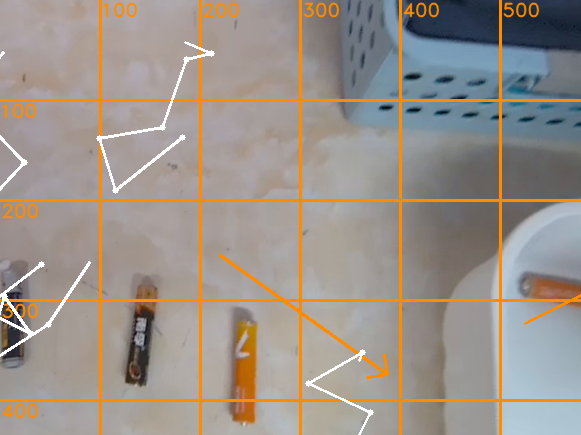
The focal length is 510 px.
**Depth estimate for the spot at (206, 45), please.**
Roughly 30.0 cm

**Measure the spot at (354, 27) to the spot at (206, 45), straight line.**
Roughly 8.3 cm

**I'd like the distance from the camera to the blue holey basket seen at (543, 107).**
Roughly 28.5 cm

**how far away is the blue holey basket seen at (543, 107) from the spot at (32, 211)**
Roughly 26.3 cm

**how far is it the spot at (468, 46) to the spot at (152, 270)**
Roughly 17.0 cm

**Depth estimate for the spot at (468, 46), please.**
Roughly 22.8 cm

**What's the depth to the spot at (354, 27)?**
Roughly 29.2 cm

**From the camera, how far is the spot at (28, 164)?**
Roughly 25.5 cm

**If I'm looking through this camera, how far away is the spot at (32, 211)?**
Roughly 24.8 cm

